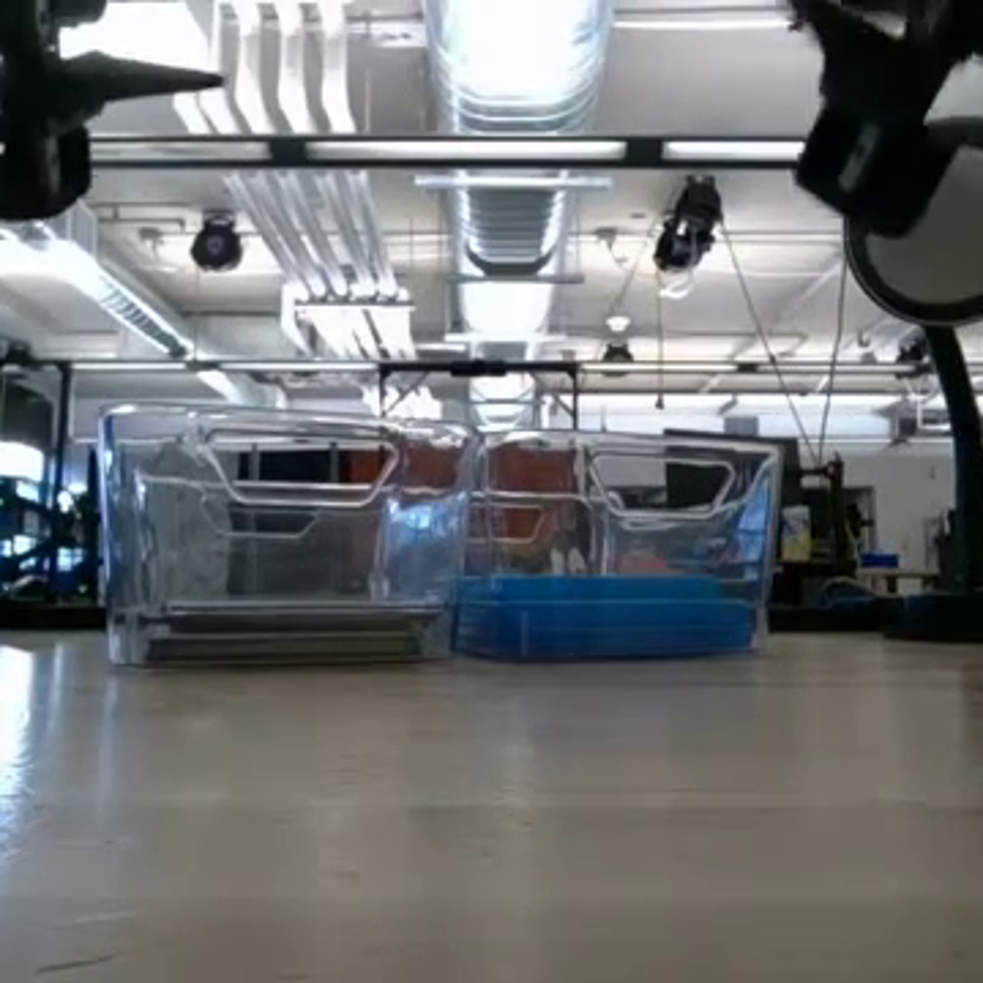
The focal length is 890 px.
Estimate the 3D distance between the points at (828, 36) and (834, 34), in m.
0.002
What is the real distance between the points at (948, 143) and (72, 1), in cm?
40.0
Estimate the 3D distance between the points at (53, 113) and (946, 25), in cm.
35.5
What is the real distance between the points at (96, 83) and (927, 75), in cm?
32.5
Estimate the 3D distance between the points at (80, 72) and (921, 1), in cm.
33.5
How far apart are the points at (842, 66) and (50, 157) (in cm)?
35.0
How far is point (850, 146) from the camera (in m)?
0.365
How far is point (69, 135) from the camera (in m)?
0.436
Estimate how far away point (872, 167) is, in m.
0.345
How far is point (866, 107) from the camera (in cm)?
32.5
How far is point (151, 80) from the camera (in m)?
0.382
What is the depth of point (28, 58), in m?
0.385
